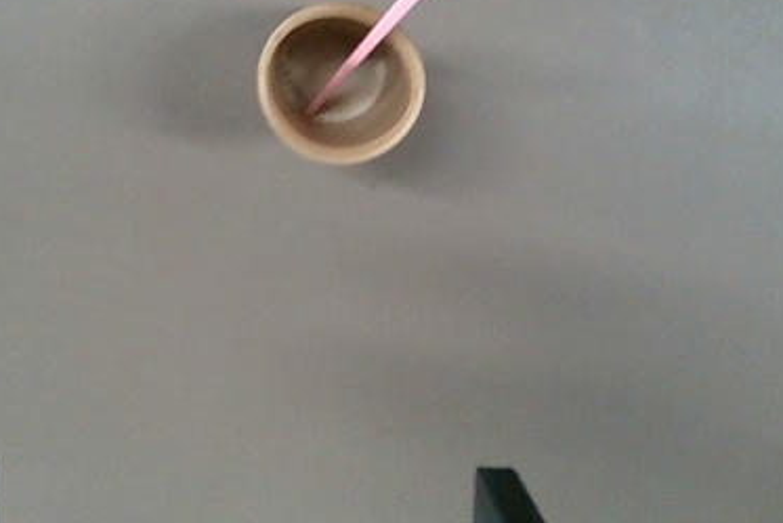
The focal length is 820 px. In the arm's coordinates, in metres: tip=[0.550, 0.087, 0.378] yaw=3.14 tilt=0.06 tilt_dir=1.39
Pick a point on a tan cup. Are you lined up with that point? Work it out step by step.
Tan cup: at (364, 97)
Going straight down, the gripper lands at: (280, 181)
Offset right in the picture ≈ 0.053 m
Offset up in the picture ≈ 0.057 m
Picture right, in the arm's axes = (cos(yaw), sin(yaw)) = (cos(3.14), sin(3.14)) = (-1.000, 0.002)
Picture up, in the arm's axes = (-sin(yaw), cos(yaw)) = (-0.002, -1.000)
Move = offset right × picture right + offset up × picture up = 0.053 × (-1.000, 0.002) + 0.057 × (-0.002, -1.000) = (-0.053, -0.057) m
Target = tip + move = (0.550, 0.087) + (-0.053, -0.057) = (0.497, 0.030) m
Distance to move = √((-0.053)² + (-0.057)²) = 0.078 m
Lined up (within 0.02 m)? 0.078 ≥ 0.02, so no
